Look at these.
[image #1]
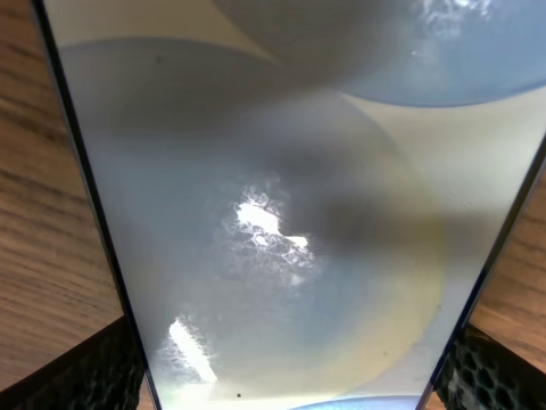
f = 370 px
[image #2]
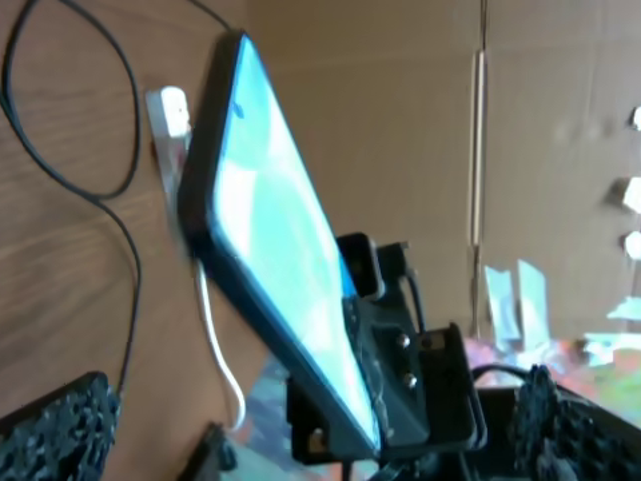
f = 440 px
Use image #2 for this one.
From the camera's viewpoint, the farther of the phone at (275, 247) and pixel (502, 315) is pixel (502, 315).
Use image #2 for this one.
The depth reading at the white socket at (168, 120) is 52.6 cm.
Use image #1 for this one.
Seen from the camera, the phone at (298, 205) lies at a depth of 6.3 cm.
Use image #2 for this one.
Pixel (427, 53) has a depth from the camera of 81.5 cm.
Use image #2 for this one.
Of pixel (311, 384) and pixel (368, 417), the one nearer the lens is pixel (311, 384).
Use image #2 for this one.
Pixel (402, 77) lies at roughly 83.8 cm from the camera.
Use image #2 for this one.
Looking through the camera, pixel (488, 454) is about 26.6 cm away.
